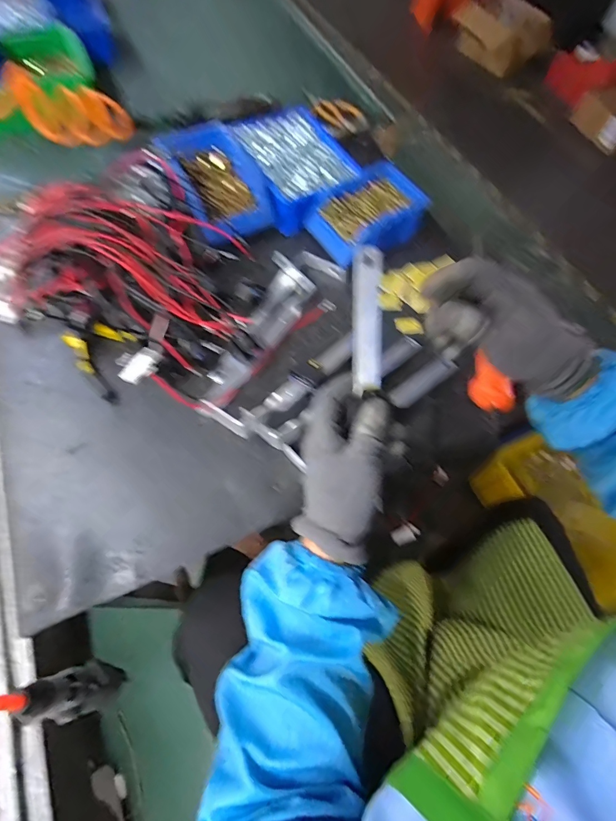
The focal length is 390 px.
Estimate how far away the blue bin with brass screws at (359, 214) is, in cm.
59.0
